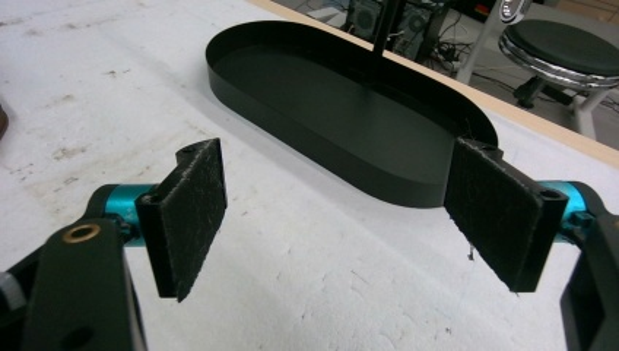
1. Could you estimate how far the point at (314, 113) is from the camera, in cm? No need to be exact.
31 cm, roughly.
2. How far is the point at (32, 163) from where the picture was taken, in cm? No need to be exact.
Looks like 23 cm.
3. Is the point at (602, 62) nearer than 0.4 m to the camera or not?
No.
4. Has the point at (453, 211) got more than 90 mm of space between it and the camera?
Yes.
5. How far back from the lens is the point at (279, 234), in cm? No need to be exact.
The point at (279, 234) sits about 22 cm away.
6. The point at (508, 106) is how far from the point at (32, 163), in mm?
The distance is about 488 mm.
